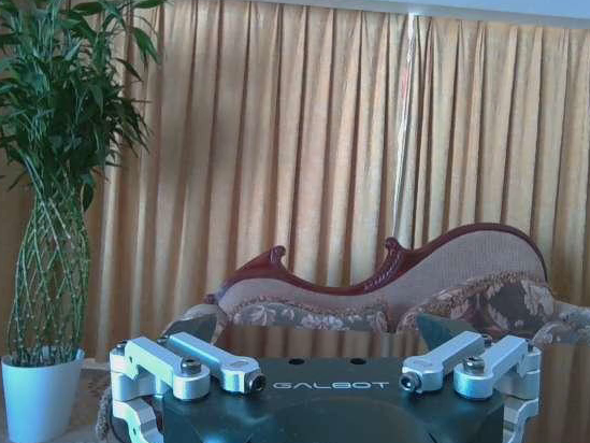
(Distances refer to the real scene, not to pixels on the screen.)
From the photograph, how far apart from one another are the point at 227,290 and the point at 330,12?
1.814 meters

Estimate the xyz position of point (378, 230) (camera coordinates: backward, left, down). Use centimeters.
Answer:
(-262.4, -51.9, 5.7)

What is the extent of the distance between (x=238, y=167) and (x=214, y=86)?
515mm

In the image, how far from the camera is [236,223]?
264.0cm

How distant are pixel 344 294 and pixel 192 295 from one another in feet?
3.467

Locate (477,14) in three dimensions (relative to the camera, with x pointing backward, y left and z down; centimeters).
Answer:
(-258.5, -112.3, -127.3)

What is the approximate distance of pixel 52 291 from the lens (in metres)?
1.968

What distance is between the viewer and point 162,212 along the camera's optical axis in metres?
2.602

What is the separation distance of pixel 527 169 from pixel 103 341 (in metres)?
2.867

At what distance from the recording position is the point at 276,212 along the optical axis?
8.627ft

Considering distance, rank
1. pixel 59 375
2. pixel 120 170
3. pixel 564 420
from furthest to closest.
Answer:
pixel 120 170 → pixel 59 375 → pixel 564 420

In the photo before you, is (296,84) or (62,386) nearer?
(62,386)

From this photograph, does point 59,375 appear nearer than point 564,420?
No

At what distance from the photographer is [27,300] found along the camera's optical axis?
6.073ft

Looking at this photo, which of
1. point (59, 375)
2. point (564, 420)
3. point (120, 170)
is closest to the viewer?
point (564, 420)

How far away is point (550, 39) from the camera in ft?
8.847

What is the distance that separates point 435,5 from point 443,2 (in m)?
0.166

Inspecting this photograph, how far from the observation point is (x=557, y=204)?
2.719 m

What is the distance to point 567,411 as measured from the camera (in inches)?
23.04

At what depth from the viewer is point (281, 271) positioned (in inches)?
82.05

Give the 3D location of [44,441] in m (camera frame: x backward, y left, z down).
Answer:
(-1.824, 1.092, 0.959)

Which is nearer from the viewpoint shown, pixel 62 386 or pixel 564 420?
pixel 564 420

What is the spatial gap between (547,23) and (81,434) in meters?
3.437
